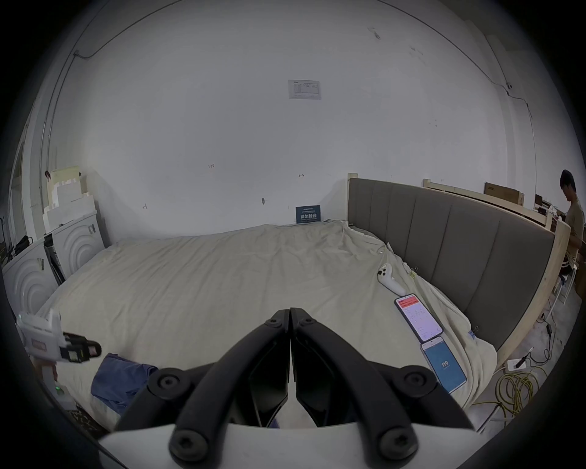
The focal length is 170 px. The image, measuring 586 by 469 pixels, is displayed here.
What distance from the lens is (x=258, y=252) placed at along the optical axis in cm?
78.5

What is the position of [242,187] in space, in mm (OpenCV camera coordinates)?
(-341, -320, 1111)

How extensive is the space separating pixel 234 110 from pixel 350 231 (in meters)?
1.07

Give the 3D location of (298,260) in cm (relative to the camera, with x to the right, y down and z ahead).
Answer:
(2.3, 10.3, 69.5)

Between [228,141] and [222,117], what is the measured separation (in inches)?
7.20

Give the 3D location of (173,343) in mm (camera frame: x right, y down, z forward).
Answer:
(-309, 279, 318)

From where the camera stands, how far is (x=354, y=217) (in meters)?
1.02

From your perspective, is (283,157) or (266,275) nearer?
(266,275)

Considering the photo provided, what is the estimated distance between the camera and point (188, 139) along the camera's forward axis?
3.070 feet

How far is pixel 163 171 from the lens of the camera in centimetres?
97.6

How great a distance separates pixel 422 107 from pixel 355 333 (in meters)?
1.86

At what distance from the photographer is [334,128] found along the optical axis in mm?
1044

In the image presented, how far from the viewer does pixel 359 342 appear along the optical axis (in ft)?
1.08

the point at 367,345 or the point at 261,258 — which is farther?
the point at 261,258

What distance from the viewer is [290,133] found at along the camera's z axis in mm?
1029

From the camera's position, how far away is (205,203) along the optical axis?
1.10 meters

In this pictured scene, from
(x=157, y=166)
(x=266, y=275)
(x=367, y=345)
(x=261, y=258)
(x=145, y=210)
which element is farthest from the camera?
(x=145, y=210)

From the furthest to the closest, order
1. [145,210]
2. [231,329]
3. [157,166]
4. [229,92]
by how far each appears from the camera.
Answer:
[145,210] → [157,166] → [229,92] → [231,329]

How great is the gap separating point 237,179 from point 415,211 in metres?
1.03

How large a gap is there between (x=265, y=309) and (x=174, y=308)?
11.77 inches

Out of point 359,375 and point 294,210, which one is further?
point 294,210

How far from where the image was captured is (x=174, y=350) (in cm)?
29.8

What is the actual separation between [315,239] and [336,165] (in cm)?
60.1
